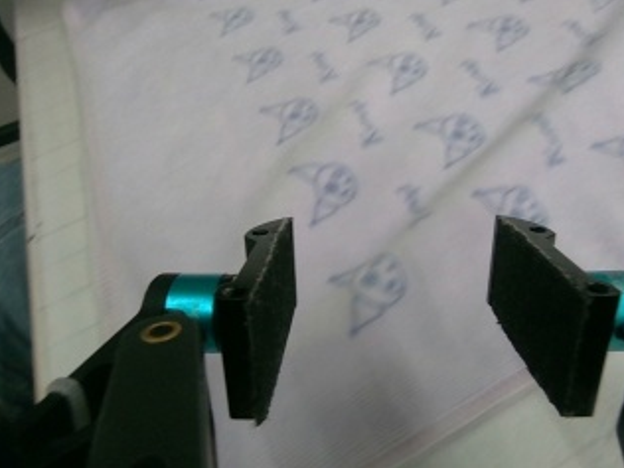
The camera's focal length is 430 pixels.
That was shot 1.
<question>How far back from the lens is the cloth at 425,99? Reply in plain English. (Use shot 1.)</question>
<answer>By my estimate, the cloth at 425,99 is 8.0 inches from the camera.</answer>
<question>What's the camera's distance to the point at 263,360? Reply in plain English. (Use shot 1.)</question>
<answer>The distance between the lens and the point at 263,360 is 3.0 inches.</answer>
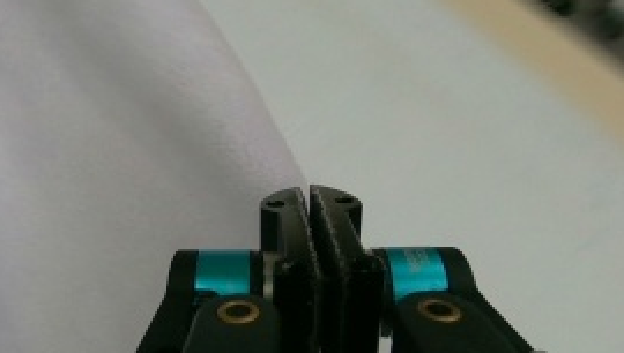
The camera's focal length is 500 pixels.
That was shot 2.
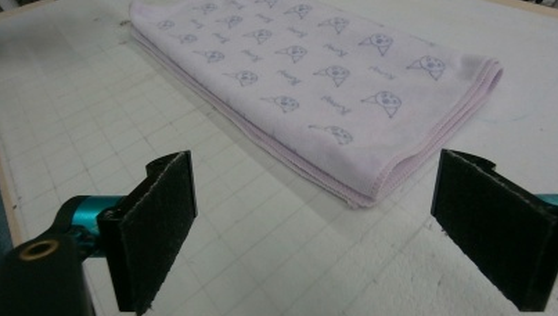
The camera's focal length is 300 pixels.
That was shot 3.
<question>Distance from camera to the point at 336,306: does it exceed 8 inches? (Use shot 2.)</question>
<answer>No.</answer>
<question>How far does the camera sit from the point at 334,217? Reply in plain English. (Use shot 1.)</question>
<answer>In camera coordinates, the point at 334,217 has a depth of 6.9 inches.</answer>
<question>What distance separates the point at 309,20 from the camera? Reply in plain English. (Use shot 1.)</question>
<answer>Measured from the camera, the point at 309,20 is 10.4 inches away.</answer>
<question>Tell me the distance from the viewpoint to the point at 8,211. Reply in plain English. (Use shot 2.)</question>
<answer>In camera coordinates, the point at 8,211 has a depth of 8.2 inches.</answer>
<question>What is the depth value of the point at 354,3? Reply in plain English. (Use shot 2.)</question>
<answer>The z-distance from the camera to the point at 354,3 is 13.3 inches.</answer>
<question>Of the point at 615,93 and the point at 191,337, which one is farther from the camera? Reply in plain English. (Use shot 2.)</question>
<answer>As for the point at 191,337 and the point at 615,93, the farther away is the point at 615,93.</answer>
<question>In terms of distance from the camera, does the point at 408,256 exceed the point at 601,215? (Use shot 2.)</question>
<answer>No.</answer>
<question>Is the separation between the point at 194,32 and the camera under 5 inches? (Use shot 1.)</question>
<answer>No.</answer>
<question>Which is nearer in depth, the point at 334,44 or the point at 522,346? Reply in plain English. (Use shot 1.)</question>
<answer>Looking at the point at 334,44 and the point at 522,346, what sits nearer the lens is the point at 522,346.</answer>
